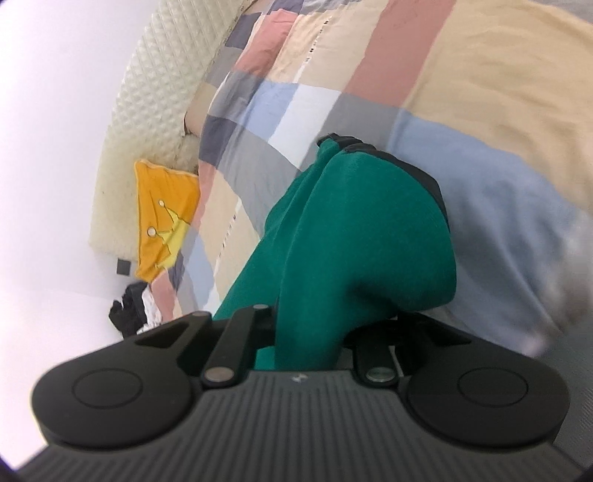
How far does the camera sit from the point at [451, 146]? Measure in cm. Round it.
Answer: 24 cm.
Please determine how far apart the point at [523, 328] and the point at [485, 180] are. Measure in cm. Round it.
Answer: 13 cm.
checking depth order, the point at [523, 328] or the point at [287, 446] nearer the camera?
Answer: The point at [287, 446].
What depth would a depth sensor at the camera report for the point at [350, 65]? Measure in cm. Round it.
Answer: 43 cm.
camera to the point at [485, 180] distance pls
Measure in cm. Round it.
Answer: 21 cm.
